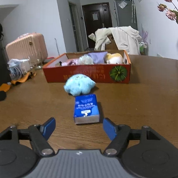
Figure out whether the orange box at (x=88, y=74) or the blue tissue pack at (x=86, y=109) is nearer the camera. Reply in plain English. It looks like the blue tissue pack is nearer.
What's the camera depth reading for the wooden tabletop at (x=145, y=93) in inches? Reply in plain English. I'd estimate 11.2in.
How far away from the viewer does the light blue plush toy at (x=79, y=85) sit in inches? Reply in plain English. The camera is 12.8in from the light blue plush toy at (x=79, y=85).
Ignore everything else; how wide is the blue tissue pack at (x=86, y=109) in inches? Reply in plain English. I'd estimate 2.1in.
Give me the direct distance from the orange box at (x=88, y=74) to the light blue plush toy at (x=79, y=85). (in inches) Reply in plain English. It's about 2.6in.
